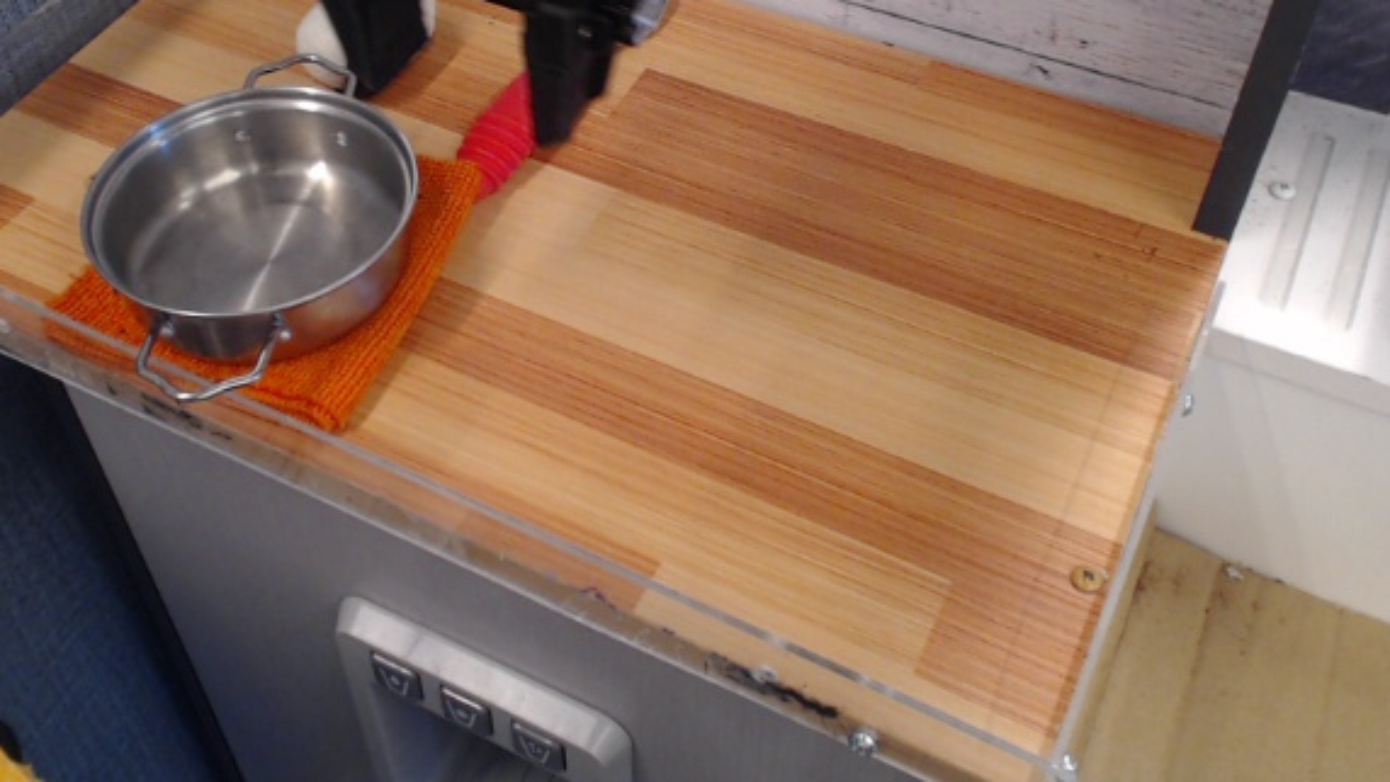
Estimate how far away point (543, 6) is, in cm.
34.4
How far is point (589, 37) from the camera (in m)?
0.351
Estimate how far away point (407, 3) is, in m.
0.400
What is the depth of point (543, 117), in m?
0.373
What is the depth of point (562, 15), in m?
0.342
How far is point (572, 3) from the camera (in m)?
0.342
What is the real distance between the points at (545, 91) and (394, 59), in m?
0.059
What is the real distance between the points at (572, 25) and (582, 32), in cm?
0.4
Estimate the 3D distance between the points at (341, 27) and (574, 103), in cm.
6.7
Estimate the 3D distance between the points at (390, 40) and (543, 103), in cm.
5.5
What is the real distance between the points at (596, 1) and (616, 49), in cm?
3.1
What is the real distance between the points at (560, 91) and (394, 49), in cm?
6.3
